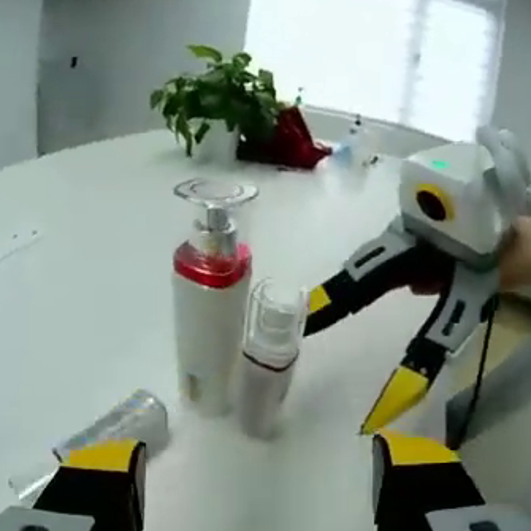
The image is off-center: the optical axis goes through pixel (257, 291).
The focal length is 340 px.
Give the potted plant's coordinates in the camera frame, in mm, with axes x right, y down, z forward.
(-80, -477, 789)
